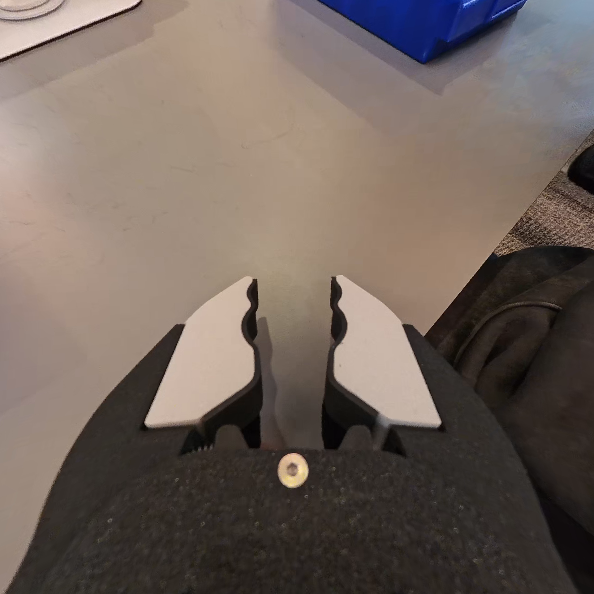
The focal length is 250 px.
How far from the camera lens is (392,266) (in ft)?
0.596

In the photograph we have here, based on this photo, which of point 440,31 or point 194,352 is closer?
point 194,352

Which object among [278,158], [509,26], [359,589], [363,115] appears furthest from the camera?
[509,26]

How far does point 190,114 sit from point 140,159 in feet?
0.222

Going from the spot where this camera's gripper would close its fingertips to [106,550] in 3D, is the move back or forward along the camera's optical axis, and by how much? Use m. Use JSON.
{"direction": "back", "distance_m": 0.104}

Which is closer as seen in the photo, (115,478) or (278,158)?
(115,478)

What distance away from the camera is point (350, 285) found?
0.381ft

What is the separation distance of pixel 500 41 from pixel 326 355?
0.417 meters

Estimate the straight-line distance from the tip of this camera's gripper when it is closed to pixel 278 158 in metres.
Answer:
0.136

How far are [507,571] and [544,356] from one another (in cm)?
19.7

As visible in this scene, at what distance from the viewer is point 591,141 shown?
124.9 cm

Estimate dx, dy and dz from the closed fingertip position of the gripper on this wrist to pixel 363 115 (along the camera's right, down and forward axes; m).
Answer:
(0.065, -0.165, 0.096)

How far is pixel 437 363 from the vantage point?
0.077m

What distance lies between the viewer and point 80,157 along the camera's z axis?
0.216 metres

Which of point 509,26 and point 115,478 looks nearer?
point 115,478

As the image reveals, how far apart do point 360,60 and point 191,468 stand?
377 mm

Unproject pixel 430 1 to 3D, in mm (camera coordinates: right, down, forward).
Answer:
(123, -272, 229)

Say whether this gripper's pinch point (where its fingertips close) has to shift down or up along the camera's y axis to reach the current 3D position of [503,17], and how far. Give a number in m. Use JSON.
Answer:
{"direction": "up", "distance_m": 0.326}

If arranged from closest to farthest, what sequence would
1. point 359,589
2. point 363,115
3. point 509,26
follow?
point 359,589
point 363,115
point 509,26

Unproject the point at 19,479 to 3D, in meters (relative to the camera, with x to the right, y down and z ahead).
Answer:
(-0.147, 0.097, 0.132)

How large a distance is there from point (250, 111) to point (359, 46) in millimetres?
161

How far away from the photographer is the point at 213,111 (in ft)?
0.785

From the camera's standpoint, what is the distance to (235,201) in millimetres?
201

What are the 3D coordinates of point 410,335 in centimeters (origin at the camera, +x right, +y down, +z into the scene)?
(4.0, 1.4, 8.7)

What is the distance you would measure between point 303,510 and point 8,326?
0.223m

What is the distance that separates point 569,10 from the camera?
12.31 inches

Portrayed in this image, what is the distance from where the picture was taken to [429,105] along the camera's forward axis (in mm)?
246
